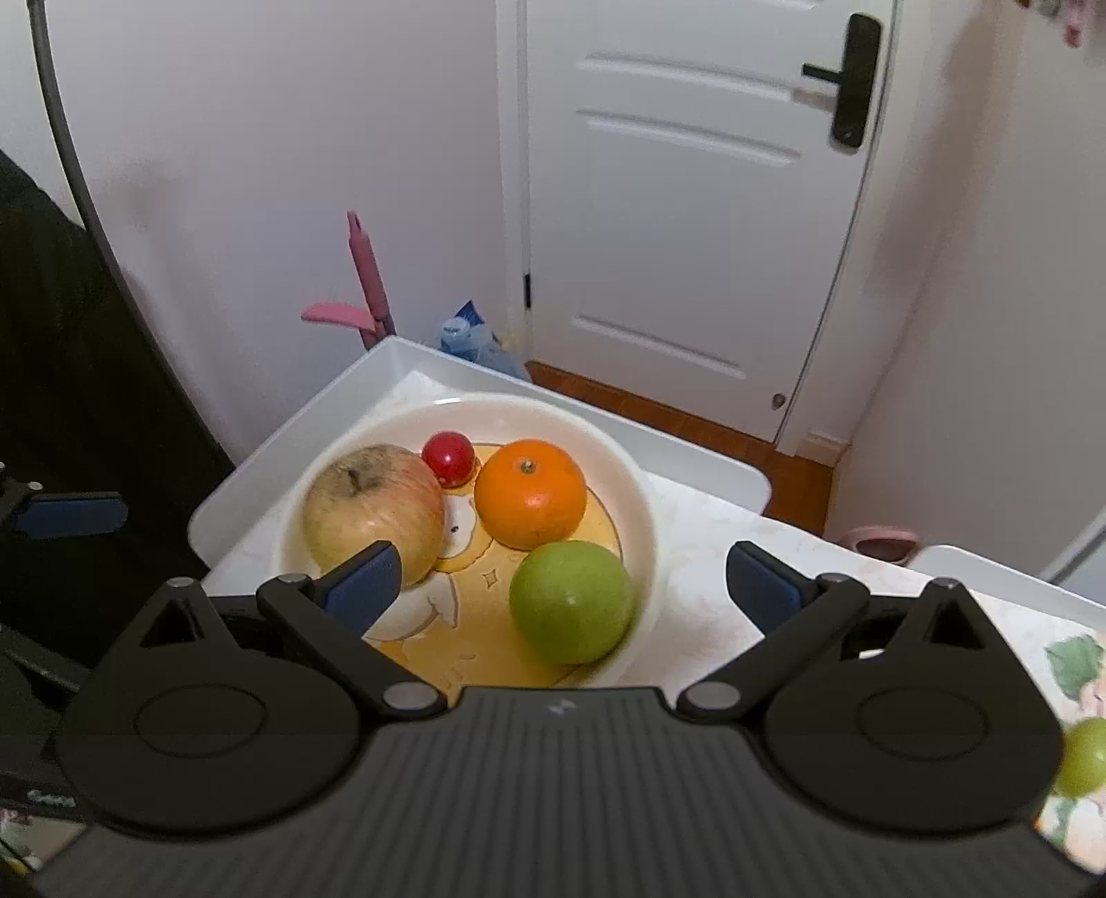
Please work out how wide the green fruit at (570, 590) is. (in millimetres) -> 53 millimetres
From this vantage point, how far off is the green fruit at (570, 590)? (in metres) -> 0.203 metres
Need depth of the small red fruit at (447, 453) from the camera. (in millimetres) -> 285 millimetres
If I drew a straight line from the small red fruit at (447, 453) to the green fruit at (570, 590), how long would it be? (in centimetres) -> 11.8 centimetres
